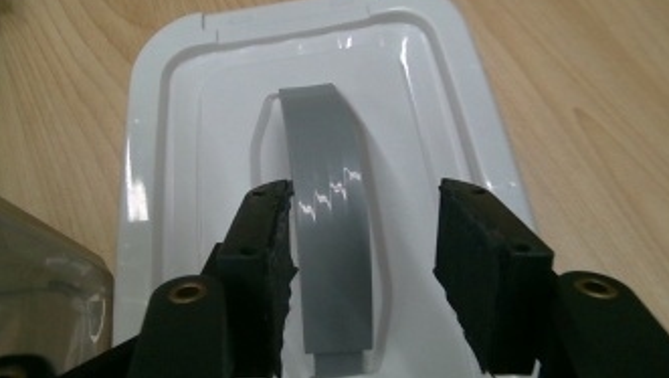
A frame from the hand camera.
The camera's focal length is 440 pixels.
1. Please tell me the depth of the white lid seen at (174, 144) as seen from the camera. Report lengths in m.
From where the picture was taken, the white lid seen at (174, 144) is about 0.202 metres away.
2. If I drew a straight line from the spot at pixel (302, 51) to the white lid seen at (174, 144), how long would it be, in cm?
The vector from the spot at pixel (302, 51) to the white lid seen at (174, 144) has a length of 7.7 centimetres.
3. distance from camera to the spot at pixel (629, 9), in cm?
From where the picture was taken, the spot at pixel (629, 9) is about 22.1 centimetres away.
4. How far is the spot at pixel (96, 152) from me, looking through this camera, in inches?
The z-distance from the camera to the spot at pixel (96, 152) is 8.5 inches.
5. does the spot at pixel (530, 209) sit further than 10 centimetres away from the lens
yes
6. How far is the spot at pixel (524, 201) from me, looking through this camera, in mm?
The depth of the spot at pixel (524, 201) is 179 millimetres.
